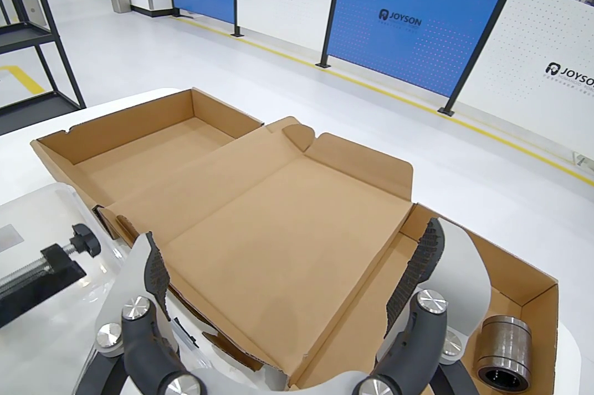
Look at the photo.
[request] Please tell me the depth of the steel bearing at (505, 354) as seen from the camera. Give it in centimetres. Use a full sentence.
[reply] From the lens, the steel bearing at (505, 354) is about 27.2 cm away.
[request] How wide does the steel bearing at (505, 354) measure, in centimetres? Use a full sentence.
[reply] To grasp the steel bearing at (505, 354), the gripper must open about 5.6 cm.
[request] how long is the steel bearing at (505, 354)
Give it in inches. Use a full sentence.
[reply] The true length of the steel bearing at (505, 354), not its pixel size, is 3.3 in.
